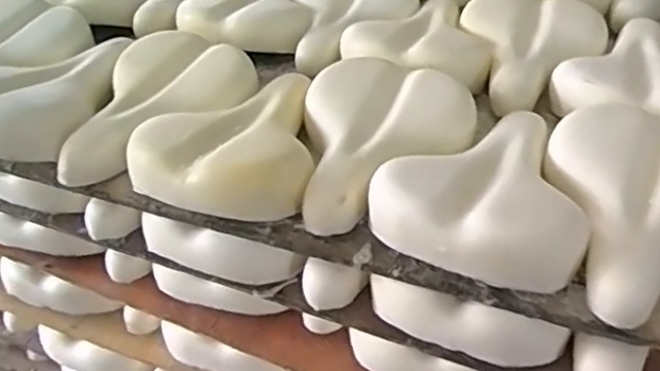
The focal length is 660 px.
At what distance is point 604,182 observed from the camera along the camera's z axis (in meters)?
0.610

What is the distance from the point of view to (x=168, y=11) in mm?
982

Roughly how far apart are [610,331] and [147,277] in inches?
20.70

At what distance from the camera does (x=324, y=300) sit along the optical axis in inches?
25.88

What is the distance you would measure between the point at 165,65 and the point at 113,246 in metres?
0.222

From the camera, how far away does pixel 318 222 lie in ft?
2.028

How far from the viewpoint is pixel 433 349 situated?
634mm

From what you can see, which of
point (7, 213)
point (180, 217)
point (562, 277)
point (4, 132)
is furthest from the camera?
point (7, 213)

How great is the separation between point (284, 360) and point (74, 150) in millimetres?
320

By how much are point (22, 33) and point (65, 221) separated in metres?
0.285

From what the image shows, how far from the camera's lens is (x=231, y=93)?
75.4 centimetres

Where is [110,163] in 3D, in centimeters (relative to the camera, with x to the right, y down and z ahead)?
(-23.8, -2.5, 70.7)

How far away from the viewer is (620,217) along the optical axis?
0.575 metres

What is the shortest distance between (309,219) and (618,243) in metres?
0.267

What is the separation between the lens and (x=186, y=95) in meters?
0.764

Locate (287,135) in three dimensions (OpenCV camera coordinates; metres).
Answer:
(-0.045, -0.054, 0.696)

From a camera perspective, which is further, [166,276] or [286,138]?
[166,276]

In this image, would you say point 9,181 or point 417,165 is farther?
point 9,181

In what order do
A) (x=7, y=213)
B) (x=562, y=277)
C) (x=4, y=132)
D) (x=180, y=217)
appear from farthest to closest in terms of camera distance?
(x=7, y=213) > (x=4, y=132) > (x=180, y=217) > (x=562, y=277)

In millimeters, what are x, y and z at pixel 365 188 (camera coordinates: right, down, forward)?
(33, 2, 622)

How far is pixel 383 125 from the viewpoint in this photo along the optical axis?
69.8 centimetres

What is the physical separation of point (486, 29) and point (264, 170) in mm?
458

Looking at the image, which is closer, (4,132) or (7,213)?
(4,132)
